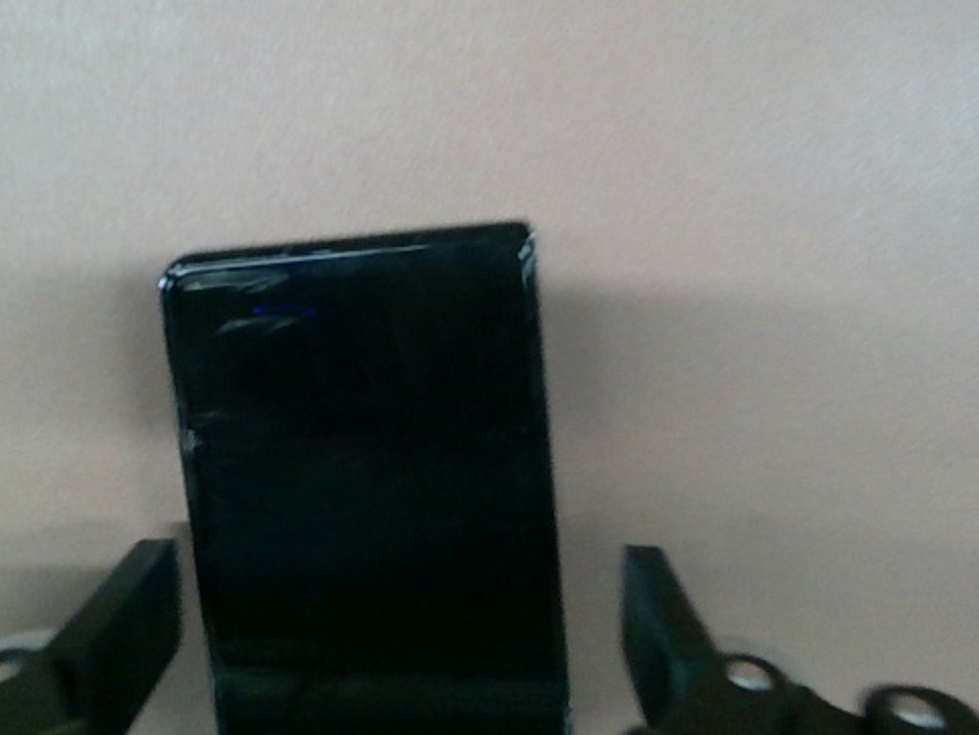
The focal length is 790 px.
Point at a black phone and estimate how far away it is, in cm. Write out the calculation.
Location: (357, 375)
Opposite edges: (191, 512), (551, 482)
Apparent span = √((551 − 191)² + (512 − 482)²) = 361 px
Actual span ≈ 6.8 cm
Depth = focal length × actual span / apparent span = 790 × 6.8 / 361 = 14.9 cm
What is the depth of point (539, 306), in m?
0.163
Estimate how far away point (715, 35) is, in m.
0.164
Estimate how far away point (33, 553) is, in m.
0.153
